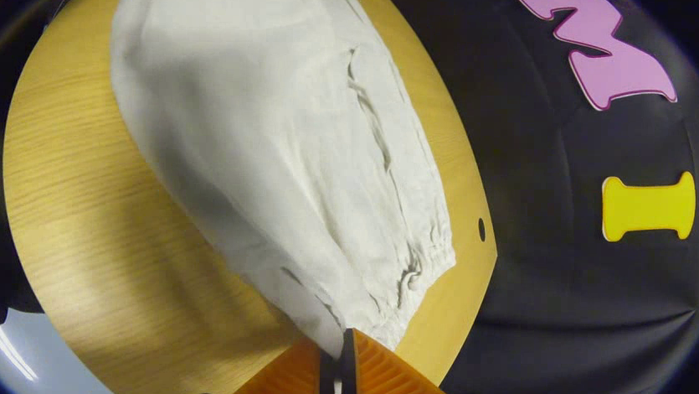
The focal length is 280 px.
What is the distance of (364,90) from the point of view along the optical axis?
239mm

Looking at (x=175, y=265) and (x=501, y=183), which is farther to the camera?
(x=501, y=183)

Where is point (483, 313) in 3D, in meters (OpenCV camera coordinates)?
(0.374, 0.349, 0.604)

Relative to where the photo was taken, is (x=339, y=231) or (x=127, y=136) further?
(x=339, y=231)

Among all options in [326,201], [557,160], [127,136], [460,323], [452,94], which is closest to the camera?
[127,136]

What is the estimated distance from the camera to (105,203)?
3.21 inches

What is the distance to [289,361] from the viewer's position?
0.302 feet

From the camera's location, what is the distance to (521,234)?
23.05 inches

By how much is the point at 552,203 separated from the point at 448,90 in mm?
392

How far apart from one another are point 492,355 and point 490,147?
0.588 m

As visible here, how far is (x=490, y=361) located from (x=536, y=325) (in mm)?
163

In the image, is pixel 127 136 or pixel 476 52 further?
pixel 476 52

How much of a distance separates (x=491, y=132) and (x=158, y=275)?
65.7cm

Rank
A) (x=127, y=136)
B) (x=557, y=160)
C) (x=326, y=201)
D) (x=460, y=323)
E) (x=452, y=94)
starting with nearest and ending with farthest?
(x=127, y=136) → (x=326, y=201) → (x=460, y=323) → (x=557, y=160) → (x=452, y=94)

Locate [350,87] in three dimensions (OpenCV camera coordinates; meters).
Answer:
(0.002, -0.112, 0.225)

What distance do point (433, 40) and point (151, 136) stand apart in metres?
0.676

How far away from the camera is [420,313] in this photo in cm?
25.8

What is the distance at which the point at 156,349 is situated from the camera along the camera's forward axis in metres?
0.079

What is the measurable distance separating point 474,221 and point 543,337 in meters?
0.444

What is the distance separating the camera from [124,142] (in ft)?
0.301

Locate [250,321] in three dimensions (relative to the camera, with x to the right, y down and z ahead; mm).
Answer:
(-52, 75, 122)

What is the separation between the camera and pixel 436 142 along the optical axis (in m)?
0.400

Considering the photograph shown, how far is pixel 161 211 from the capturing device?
102mm
